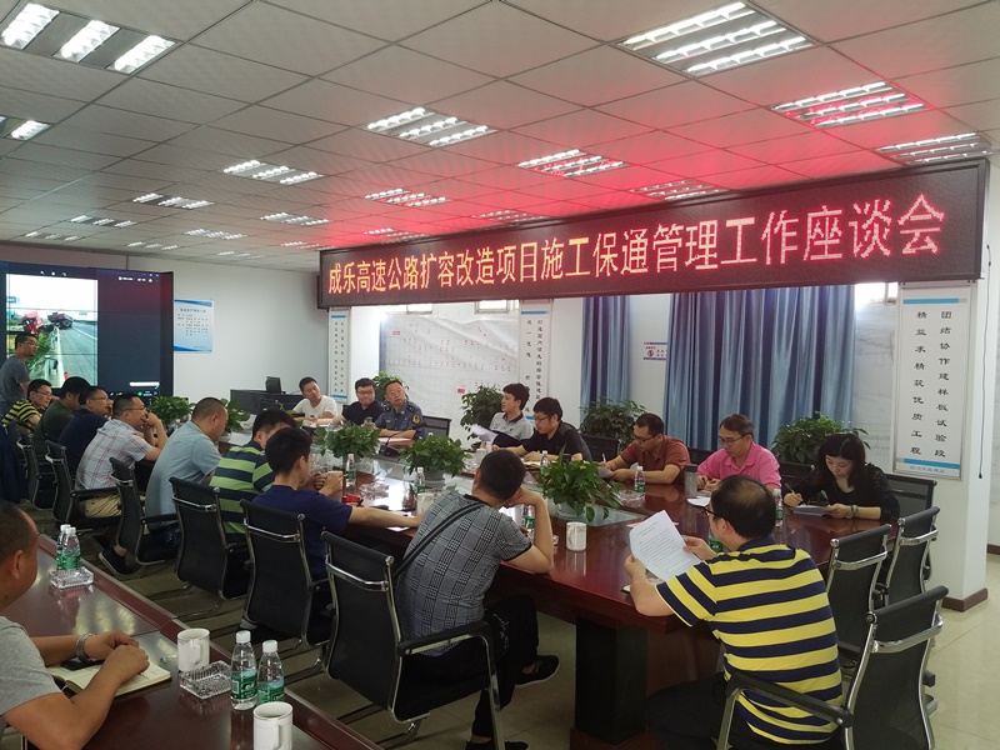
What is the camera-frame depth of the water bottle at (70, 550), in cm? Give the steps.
Opposite edges: (68, 524), (68, 570)
True size across the view: about 16.7 cm
Size in the image = 570 - 524 = 46 px
Focal length: about 750 px
Distance from the camera = focal length * true size / size in the image = 750 * 16.7 / 46 = 272.3 cm
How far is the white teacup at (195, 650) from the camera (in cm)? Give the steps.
Opposite edges: (193, 628), (193, 670)
True size across the view: about 11.7 cm
Size in the image = 670 - 628 = 42 px
Distance from the camera = focal length * true size / size in the image = 750 * 11.7 / 42 = 208.9 cm
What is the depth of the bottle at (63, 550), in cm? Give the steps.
Opposite edges: (65, 524), (61, 570)
True size across the view: about 17.7 cm
Size in the image = sqrt((65 - 61)^2 + (570 - 524)^2) = 46 px
Distance from the camera = focal length * true size / size in the image = 750 * 17.7 / 46 = 288.6 cm
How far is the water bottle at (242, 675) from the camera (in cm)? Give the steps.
Opposite edges: (244, 629), (244, 710)
True size across the view: about 20.3 cm
Size in the image = 710 - 629 = 81 px
Distance from the camera = focal length * true size / size in the image = 750 * 20.3 / 81 = 188.0 cm
